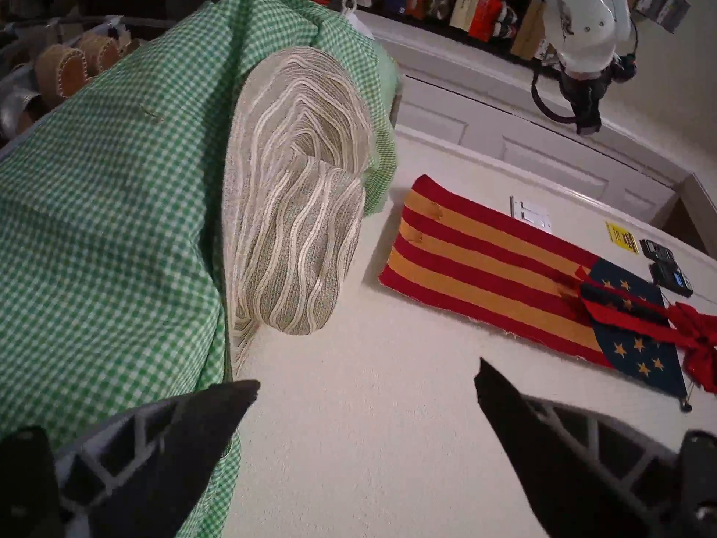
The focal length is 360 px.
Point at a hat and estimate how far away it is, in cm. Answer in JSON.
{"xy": [297, 221], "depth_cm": 32.9}
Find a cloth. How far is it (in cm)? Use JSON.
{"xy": [52, 267], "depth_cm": 18.4}
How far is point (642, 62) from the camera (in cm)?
167.7
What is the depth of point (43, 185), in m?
0.19
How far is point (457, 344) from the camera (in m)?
0.62
